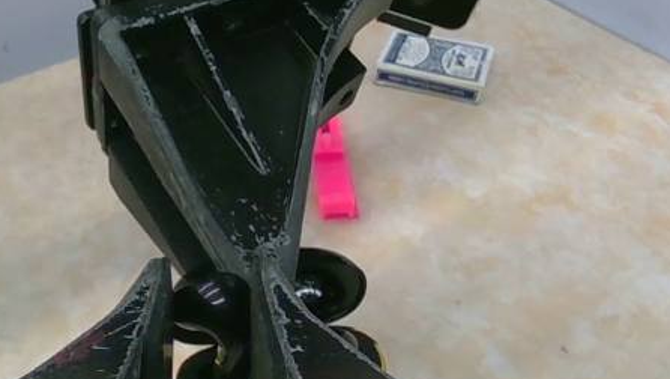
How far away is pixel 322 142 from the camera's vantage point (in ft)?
1.623

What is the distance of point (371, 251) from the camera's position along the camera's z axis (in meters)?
0.442

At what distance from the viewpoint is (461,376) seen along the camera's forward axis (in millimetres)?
382

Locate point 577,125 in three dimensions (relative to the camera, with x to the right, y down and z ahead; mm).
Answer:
(189, -51, 550)

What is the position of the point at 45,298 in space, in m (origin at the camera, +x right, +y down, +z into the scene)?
(-0.186, 0.071, 0.396)

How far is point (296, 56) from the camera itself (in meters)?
0.186

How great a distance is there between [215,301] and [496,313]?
0.305 m

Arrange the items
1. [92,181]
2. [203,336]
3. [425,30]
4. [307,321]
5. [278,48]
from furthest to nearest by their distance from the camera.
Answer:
[92,181] → [425,30] → [278,48] → [203,336] → [307,321]

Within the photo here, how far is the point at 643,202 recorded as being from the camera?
49.2 cm

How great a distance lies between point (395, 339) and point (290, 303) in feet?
0.955

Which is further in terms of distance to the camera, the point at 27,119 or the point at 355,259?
the point at 27,119

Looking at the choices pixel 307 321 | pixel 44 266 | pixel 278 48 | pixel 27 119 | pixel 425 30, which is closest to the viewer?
pixel 307 321

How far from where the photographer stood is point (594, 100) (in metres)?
0.577

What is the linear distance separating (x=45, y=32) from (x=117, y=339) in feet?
2.010

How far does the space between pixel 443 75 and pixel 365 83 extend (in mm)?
66

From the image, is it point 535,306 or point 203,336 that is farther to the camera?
point 535,306

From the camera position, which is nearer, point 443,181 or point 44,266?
point 44,266

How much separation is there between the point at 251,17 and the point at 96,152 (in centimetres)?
35.3

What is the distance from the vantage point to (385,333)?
398mm

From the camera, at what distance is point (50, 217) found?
445 millimetres

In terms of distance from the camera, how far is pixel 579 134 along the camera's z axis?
541mm

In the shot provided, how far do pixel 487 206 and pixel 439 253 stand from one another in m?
0.059

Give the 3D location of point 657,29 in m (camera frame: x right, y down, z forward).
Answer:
(0.293, -0.148, 0.647)
